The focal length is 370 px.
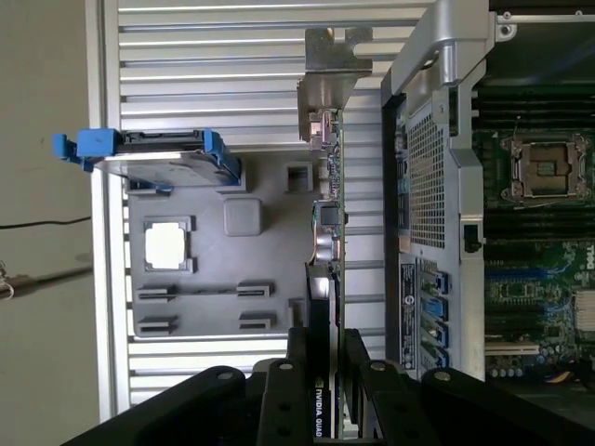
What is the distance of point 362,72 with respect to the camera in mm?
137

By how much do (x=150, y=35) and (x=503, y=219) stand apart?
0.449 metres

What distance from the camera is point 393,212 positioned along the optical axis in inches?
15.82

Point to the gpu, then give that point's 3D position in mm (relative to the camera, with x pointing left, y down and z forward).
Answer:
(323,232), at (-11, 3, 162)

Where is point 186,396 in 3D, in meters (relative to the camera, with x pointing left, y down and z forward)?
(0.029, 0.045, 0.096)

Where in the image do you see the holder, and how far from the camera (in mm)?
[213, 279], 416 mm

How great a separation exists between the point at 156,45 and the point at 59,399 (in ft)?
4.418

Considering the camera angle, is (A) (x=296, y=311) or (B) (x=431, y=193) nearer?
(B) (x=431, y=193)

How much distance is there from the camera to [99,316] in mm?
422

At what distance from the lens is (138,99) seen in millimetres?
420

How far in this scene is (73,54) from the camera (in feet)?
4.075

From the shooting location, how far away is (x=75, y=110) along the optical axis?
4.086 ft

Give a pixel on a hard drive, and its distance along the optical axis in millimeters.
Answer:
(153, 153), 268 millimeters

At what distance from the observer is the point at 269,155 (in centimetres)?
41.4

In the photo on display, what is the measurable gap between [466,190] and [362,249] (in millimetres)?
184

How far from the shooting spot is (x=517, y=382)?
39.7 cm

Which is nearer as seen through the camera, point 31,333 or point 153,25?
point 153,25

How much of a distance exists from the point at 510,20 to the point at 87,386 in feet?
4.938

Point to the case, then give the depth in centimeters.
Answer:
(437,185), 29.0 centimeters

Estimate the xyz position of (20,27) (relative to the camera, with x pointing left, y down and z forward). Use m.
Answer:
(0.947, -0.682, 1.244)

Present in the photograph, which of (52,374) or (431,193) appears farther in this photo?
(52,374)
